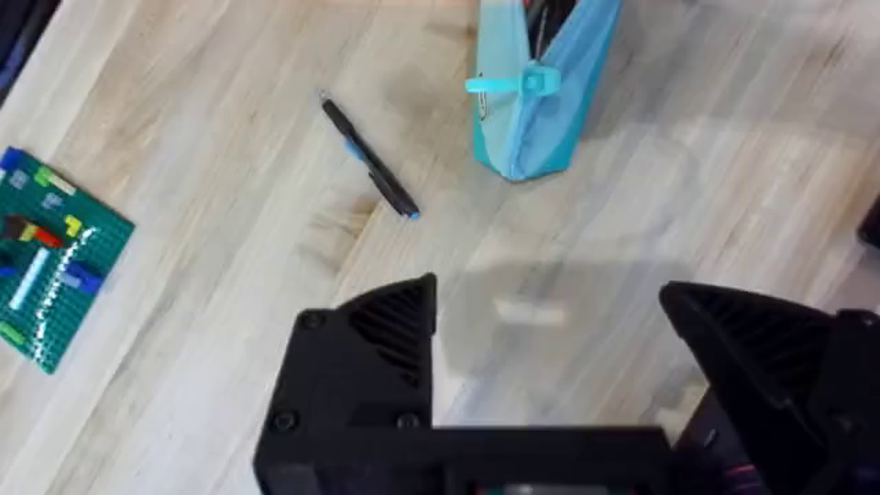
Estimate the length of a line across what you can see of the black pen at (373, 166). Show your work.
Physical size ≈ 13.3 cm
Edges: (321, 100), (413, 217)
Apparent size = √((413 - 321)² + (217 - 100)²) = 149 px
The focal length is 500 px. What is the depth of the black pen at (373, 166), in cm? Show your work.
Depth = focal length · physical size / apparent size = 500 · 13.3 / 149 = 44.6 cm
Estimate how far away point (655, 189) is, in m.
0.383
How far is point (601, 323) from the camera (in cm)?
38.2
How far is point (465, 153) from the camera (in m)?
0.415
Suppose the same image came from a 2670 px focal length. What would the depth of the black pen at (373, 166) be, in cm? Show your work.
Depth = focal length · physical size / apparent size = 2670 · 13.3 / 149 = 238.3 cm
